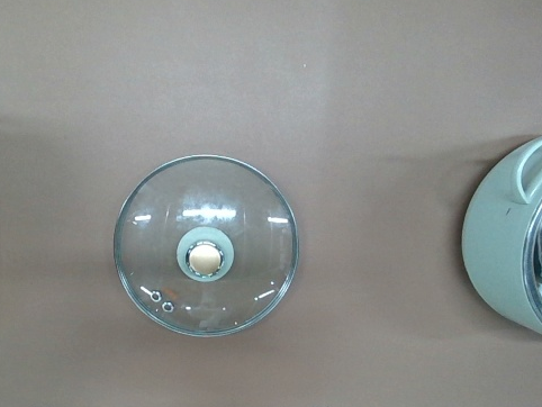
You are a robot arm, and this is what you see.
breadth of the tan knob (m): 0.04
